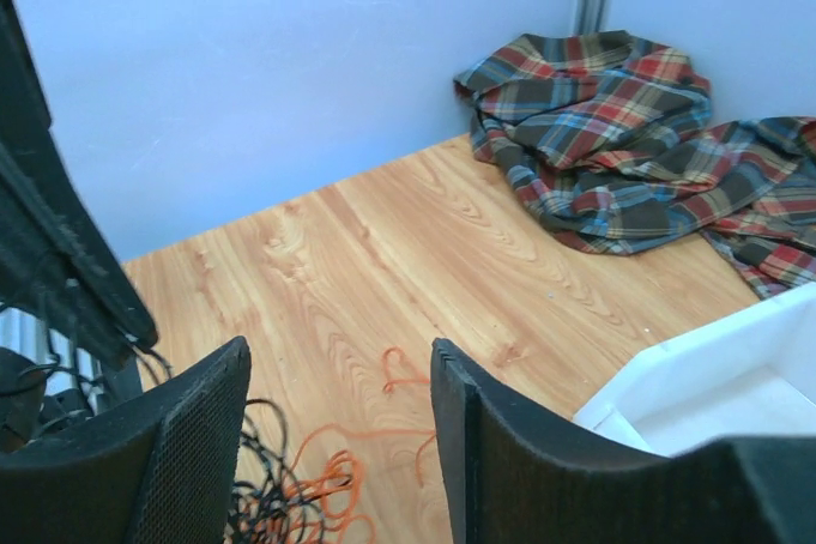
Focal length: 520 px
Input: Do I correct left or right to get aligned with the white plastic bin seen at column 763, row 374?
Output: Right.
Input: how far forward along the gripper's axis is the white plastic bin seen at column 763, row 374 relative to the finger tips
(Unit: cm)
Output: About 11.4 cm.
